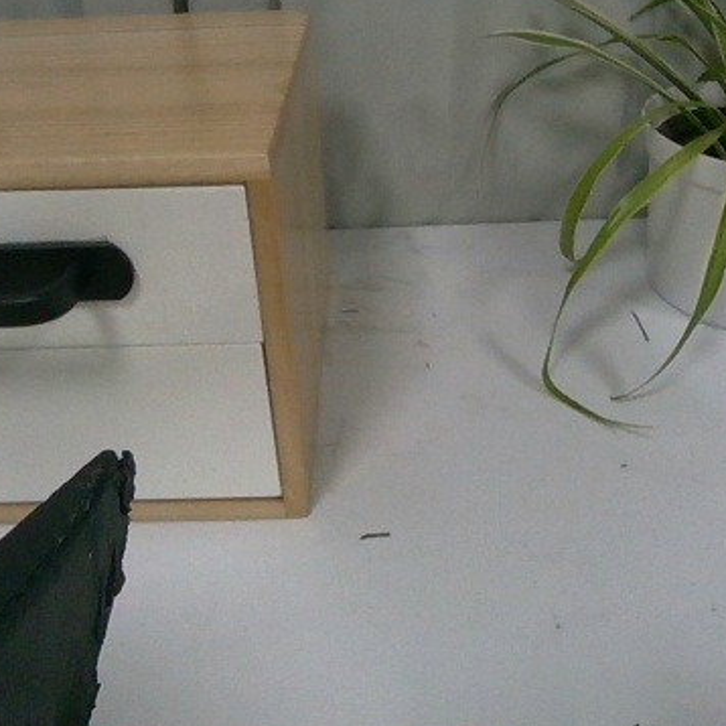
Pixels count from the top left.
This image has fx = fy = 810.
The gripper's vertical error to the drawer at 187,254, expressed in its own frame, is 9.5 centimetres down.
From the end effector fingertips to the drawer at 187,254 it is 25.7 centimetres.
